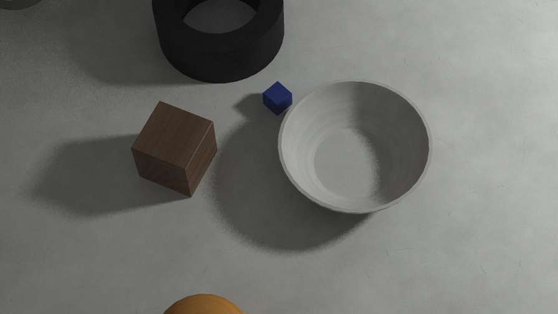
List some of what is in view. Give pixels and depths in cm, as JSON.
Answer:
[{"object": "bowl", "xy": [355, 146], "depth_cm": 84.4}, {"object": "cube", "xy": [175, 148], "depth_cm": 79.4}, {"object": "block", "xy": [277, 98], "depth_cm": 85.2}]

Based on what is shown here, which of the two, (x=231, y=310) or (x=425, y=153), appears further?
(x=425, y=153)

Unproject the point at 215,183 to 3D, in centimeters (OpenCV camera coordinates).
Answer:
(-5.3, 2.2, 83.4)

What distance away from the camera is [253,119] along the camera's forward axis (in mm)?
864

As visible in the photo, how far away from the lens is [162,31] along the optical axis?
855 mm

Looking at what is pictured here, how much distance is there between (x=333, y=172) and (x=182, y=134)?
131 mm

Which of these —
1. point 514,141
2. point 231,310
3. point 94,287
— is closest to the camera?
point 231,310

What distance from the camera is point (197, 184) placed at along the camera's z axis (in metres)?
0.831

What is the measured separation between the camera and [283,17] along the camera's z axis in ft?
2.898

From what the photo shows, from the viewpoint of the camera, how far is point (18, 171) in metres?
0.844

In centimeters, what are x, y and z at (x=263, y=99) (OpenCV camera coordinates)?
(-1.4, -5.0, 86.4)

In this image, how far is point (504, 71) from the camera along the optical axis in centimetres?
88.2

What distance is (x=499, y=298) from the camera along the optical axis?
0.779 meters

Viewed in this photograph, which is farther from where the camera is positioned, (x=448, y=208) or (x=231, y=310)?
(x=448, y=208)

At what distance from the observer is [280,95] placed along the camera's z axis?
85.4 cm

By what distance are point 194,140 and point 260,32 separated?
0.388ft

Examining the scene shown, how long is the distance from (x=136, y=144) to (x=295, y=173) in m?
0.131

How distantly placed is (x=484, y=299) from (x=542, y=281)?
4.9cm
